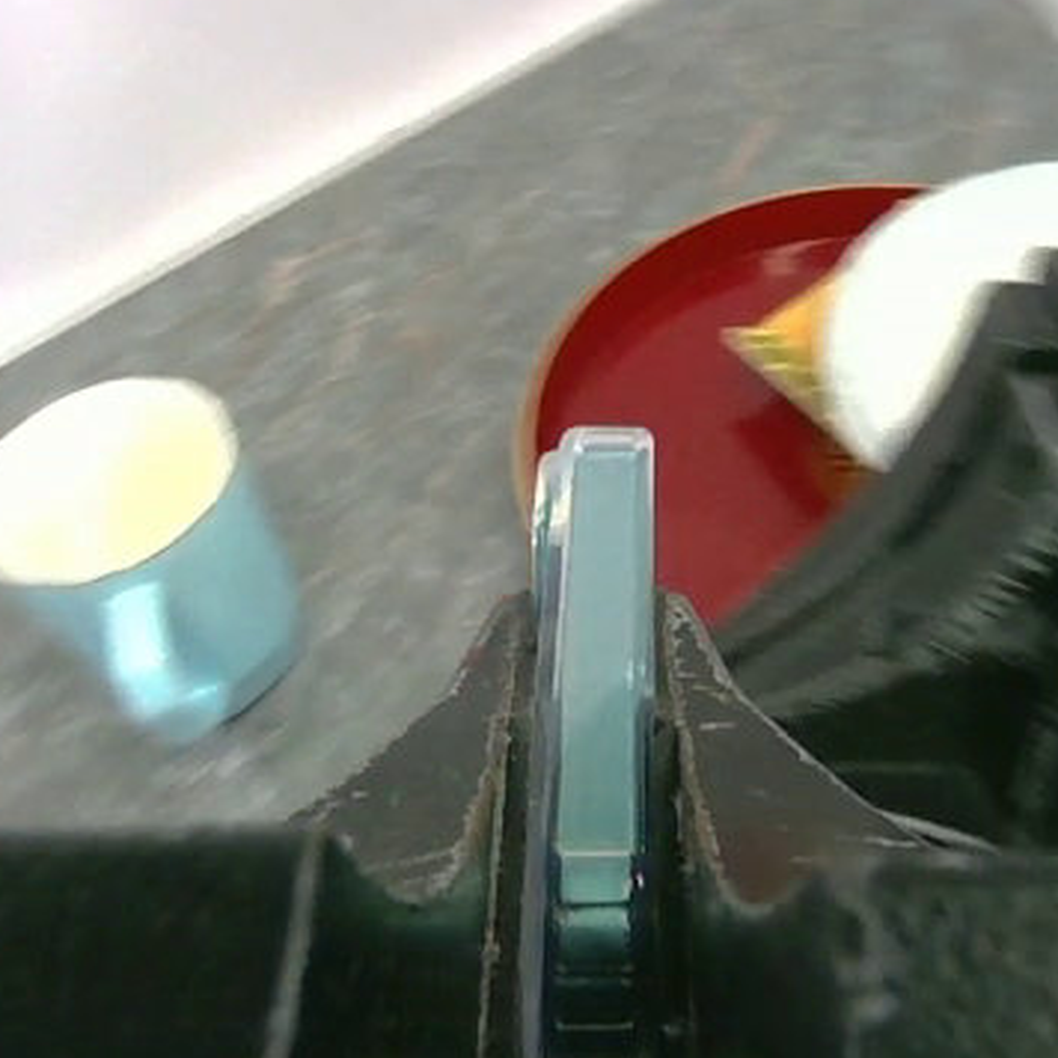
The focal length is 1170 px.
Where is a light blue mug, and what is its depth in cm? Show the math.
Location: (111, 506)
Edge pixels: (30, 417), (285, 671)
Size in pixels = √((285 - 30)² + (671 - 417)²) = 360 px
Actual size ≈ 12.4 cm
Distance = focal length · actual size / size in pixels = 1170 · 12.4 / 360 = 40.3 cm
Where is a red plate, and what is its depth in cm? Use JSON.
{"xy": [640, 358], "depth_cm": 53.2}
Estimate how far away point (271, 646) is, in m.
0.415
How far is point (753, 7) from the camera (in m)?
0.730
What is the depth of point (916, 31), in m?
0.696
